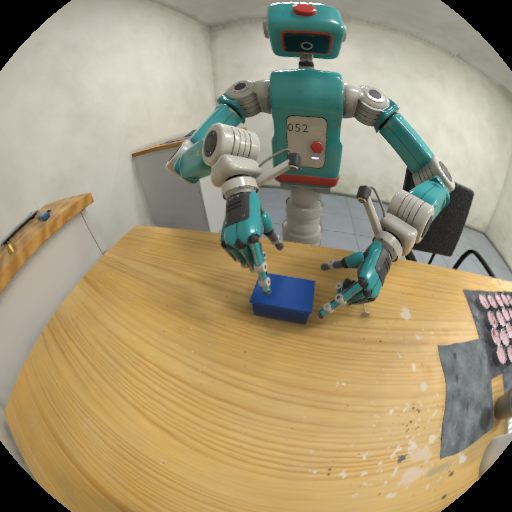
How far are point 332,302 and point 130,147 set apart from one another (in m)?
1.579

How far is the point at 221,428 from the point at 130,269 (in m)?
0.332

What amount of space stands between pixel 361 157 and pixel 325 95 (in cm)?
219.5

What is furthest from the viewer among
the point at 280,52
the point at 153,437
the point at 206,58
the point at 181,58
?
the point at 206,58

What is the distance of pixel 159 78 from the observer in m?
0.981

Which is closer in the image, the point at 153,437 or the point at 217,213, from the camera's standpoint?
the point at 153,437

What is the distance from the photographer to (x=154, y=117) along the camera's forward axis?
1.142 m

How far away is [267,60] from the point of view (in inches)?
54.42

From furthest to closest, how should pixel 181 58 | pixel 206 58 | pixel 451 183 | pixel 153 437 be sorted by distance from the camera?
1. pixel 206 58
2. pixel 181 58
3. pixel 451 183
4. pixel 153 437

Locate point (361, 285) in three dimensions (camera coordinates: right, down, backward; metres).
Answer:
(0.110, 0.031, -0.176)

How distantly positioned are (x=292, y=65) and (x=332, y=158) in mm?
2206

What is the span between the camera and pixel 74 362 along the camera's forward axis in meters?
0.170

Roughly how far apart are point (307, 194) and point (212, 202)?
97.4cm

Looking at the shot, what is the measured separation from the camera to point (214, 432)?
0.135 metres

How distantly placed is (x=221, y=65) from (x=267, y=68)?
0.605m

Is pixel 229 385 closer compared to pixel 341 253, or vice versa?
pixel 229 385

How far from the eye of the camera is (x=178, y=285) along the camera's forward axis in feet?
0.974

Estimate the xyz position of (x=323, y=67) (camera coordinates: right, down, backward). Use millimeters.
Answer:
(762, -2128, -1289)

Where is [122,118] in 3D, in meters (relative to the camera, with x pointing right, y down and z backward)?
(-0.954, -0.982, -0.865)

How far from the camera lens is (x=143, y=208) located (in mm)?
1338

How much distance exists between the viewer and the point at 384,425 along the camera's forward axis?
0.115 m

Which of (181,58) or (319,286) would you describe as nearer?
(319,286)

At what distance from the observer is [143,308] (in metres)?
0.261
